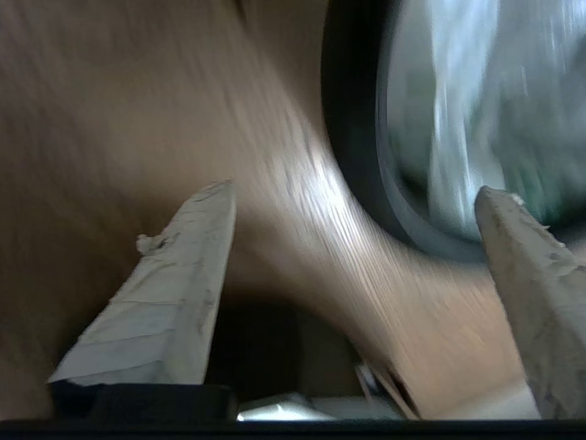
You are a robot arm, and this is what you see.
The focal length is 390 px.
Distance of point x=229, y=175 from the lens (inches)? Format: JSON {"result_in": 19.1}
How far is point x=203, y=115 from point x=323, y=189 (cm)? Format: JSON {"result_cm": 17.6}
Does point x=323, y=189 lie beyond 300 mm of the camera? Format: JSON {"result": true}
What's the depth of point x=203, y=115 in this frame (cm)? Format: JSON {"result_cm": 44.3}
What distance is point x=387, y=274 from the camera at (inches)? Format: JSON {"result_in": 24.7}
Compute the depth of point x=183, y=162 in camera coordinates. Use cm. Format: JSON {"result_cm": 46.8}
